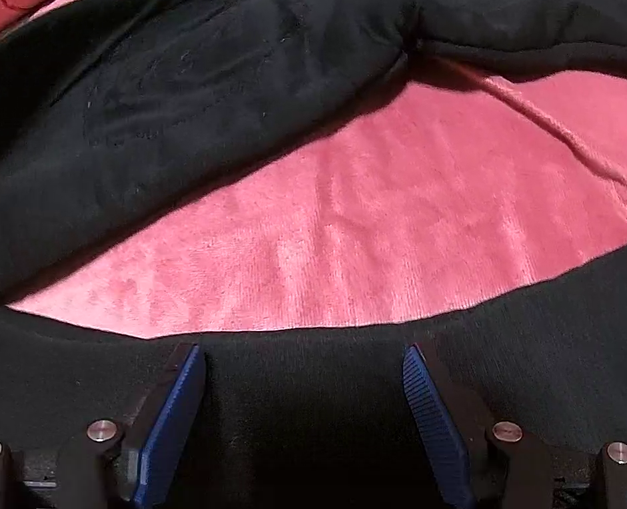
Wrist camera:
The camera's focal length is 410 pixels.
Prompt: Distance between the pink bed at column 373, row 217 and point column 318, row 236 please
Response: 2.2 cm

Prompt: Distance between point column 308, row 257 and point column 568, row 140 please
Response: 12.1 cm

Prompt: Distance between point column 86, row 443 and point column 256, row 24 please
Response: 18.6 cm

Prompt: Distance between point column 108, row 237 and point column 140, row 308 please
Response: 4.0 cm

